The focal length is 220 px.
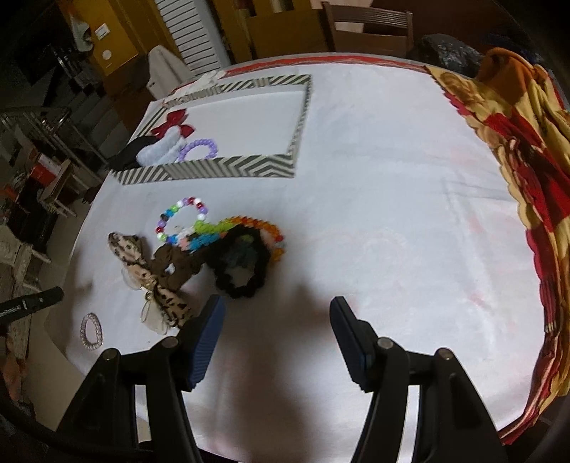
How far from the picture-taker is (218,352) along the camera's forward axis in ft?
0.58

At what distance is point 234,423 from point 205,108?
50.4 cm

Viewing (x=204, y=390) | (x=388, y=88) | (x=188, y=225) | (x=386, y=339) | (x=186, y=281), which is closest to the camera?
(x=386, y=339)

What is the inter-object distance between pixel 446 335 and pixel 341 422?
11.9cm

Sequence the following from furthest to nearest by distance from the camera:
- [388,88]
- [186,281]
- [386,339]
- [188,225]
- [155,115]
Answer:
[155,115] → [388,88] → [188,225] → [186,281] → [386,339]

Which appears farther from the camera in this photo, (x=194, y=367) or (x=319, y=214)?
(x=319, y=214)

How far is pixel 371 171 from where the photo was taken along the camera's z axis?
0.22 metres

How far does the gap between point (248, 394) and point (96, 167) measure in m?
2.57

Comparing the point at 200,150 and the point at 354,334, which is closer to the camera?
the point at 354,334

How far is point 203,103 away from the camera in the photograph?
1.245 feet

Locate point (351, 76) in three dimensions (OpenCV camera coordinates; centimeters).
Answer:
(15.9, -35.2, 33.9)

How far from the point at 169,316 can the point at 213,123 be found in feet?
1.05

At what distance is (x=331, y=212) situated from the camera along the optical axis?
0.696ft

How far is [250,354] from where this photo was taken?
0.561 feet

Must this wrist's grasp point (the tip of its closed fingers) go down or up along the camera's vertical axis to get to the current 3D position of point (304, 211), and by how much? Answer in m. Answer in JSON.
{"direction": "up", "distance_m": 0.070}

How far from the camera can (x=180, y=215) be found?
25.4 centimetres

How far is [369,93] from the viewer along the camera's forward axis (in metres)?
0.30

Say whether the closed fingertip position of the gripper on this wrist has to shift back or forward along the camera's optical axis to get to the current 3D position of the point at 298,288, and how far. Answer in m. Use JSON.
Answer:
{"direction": "forward", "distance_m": 0.058}

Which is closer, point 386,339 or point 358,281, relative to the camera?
point 386,339

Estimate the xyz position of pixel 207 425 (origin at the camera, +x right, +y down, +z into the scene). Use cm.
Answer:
(-6.4, 17.2, 14.6)

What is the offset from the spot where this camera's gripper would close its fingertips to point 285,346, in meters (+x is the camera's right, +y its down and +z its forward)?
(0.007, 0.049, 0.039)

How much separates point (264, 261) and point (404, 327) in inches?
5.34

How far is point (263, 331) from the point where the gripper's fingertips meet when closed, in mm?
63

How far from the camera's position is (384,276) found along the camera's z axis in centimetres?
17.5

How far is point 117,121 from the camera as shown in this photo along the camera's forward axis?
1.84 m

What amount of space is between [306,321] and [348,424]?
0.10 metres

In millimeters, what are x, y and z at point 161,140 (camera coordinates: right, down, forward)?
(-171, -156, 271)
